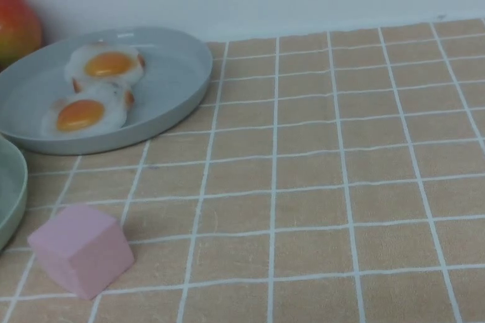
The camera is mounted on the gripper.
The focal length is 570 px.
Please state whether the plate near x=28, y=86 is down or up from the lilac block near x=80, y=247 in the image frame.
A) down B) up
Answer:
B
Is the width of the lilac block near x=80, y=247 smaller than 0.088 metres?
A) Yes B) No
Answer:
A
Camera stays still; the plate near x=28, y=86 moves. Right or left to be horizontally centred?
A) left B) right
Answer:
B
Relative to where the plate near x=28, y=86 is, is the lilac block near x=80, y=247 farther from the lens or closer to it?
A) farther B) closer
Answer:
B
